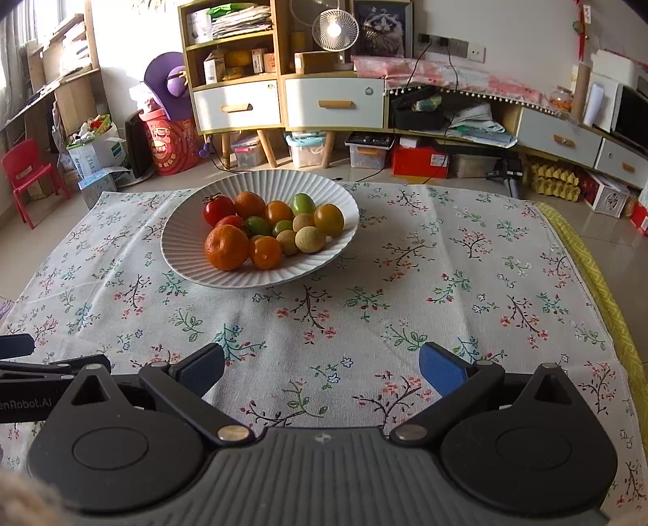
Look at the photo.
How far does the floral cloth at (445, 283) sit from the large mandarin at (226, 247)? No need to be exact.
20 cm

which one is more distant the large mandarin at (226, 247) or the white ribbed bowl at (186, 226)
The white ribbed bowl is more distant.

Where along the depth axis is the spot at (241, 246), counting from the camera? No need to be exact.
It's roughly 25 cm from the lens.

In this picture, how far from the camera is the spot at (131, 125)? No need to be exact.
It's about 103 cm away.

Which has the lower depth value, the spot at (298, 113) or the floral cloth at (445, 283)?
The floral cloth at (445, 283) is closest.

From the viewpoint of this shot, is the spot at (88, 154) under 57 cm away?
Nope.

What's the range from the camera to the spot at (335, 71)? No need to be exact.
About 93 cm from the camera.

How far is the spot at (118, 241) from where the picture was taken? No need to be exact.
35 cm from the camera.

